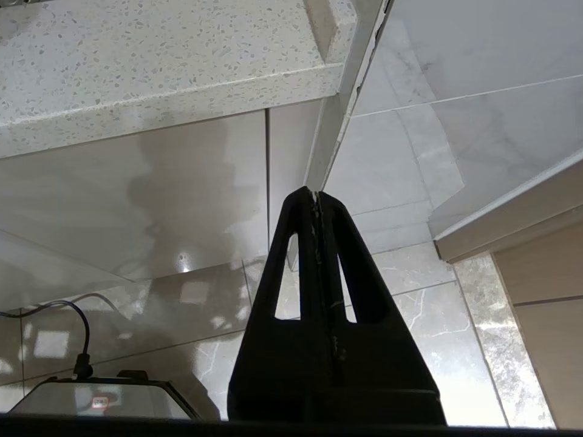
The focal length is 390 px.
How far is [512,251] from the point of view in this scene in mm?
1027

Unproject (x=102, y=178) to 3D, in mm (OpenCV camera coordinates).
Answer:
(-173, -37, 351)

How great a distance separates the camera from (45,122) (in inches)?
10.16

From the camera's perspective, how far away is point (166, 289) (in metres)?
1.016

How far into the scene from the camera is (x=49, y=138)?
10.82 inches

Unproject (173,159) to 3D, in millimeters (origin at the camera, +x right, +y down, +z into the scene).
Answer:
(-107, -53, 349)

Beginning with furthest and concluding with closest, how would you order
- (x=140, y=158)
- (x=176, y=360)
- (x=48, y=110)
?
(x=176, y=360), (x=140, y=158), (x=48, y=110)

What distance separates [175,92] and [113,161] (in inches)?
4.07

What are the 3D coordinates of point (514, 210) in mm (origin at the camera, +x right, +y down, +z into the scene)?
(433, -15, 775)

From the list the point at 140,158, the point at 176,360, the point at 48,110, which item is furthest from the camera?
the point at 176,360

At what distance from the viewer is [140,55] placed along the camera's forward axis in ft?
0.899

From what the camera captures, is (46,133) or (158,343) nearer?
(46,133)

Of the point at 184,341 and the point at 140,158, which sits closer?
the point at 140,158

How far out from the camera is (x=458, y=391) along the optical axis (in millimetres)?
1068

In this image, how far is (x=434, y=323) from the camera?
108.6cm

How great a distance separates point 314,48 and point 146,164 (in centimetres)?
17.5

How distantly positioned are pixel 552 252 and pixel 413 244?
0.312 m

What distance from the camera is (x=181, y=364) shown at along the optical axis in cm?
98.9

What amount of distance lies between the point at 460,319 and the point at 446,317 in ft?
0.137

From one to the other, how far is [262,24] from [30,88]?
169mm

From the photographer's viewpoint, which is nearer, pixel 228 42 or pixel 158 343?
pixel 228 42

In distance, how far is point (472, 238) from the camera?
36.50 inches

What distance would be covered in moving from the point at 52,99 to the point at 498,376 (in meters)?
1.226
